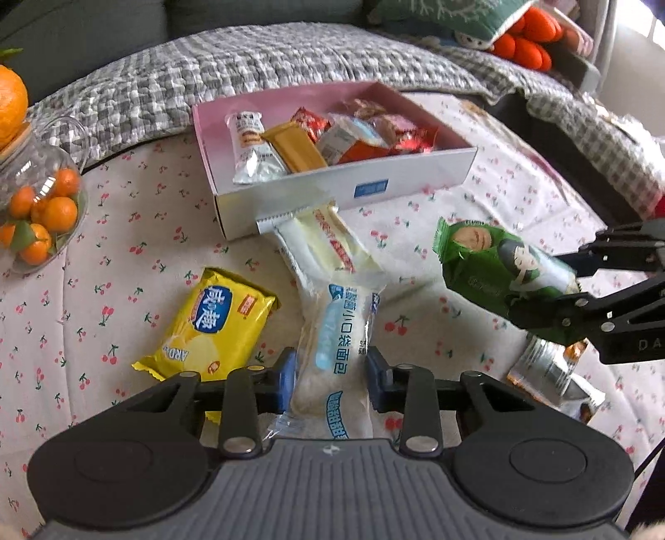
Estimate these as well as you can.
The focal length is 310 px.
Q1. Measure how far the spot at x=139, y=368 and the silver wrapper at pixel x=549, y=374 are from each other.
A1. 26.5 cm.

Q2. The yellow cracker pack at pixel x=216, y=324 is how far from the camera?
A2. 17.2 cm.

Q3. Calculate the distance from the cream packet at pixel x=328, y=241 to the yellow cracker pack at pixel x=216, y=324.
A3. 9.6 cm.

